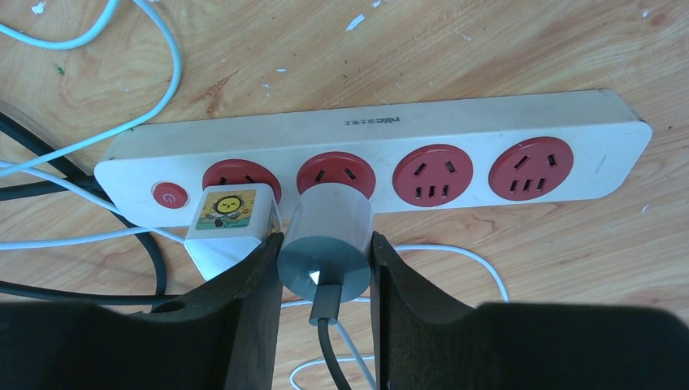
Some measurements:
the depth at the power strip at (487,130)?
15 cm
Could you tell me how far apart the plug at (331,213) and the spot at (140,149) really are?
10 cm
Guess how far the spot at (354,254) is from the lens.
12 cm
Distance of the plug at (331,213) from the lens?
13 cm
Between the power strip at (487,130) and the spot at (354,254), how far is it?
8 cm
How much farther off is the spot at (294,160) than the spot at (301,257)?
3 cm
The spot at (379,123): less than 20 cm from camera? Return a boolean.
True
